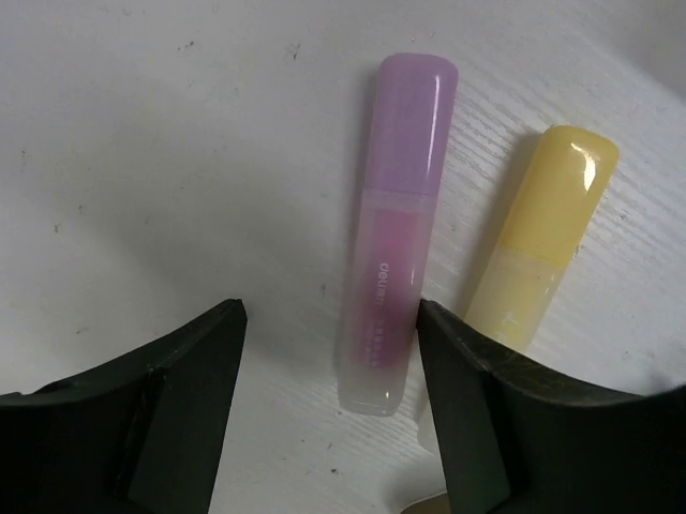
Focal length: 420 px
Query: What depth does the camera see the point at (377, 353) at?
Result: 145 millimetres
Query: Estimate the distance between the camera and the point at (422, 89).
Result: 125 millimetres
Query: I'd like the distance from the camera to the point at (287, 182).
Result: 143 millimetres
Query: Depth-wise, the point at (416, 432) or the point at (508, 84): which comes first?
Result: the point at (508, 84)
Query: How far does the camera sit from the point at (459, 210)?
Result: 143 millimetres
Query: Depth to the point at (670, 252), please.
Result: 144 millimetres
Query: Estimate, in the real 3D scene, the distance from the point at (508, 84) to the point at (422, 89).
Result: 32 millimetres
